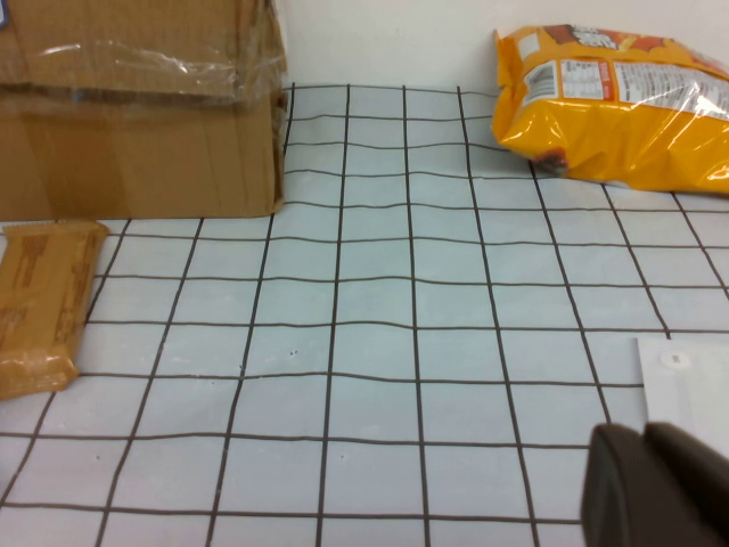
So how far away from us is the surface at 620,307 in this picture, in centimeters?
I'd say 42.4 cm.
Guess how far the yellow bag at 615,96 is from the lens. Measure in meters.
0.471 m from the camera.
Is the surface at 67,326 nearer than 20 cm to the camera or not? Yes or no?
no
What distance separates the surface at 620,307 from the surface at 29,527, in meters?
I get 0.341 m.
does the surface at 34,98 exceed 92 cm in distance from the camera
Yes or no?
no
